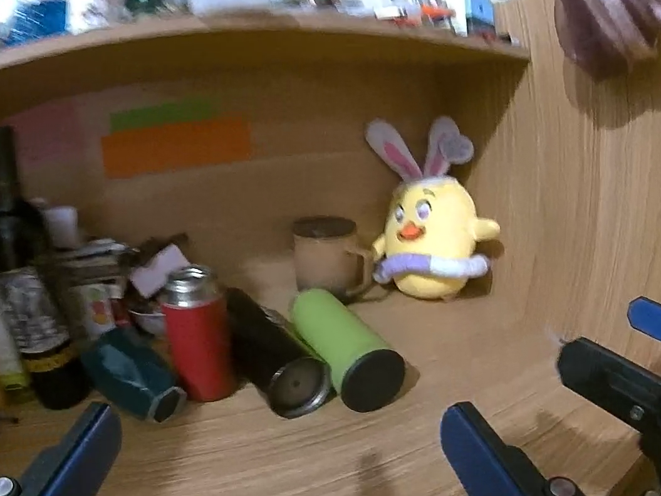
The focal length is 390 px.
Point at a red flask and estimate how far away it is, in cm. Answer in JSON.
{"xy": [198, 340], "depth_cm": 34.1}
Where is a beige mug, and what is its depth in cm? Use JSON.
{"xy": [327, 263], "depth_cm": 51.3}
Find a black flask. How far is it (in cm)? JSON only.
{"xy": [273, 362], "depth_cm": 33.4}
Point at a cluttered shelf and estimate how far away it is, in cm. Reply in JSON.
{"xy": [220, 26], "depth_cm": 25.6}
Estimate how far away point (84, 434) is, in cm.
8.5
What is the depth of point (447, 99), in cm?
52.3
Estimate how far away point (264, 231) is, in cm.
56.7
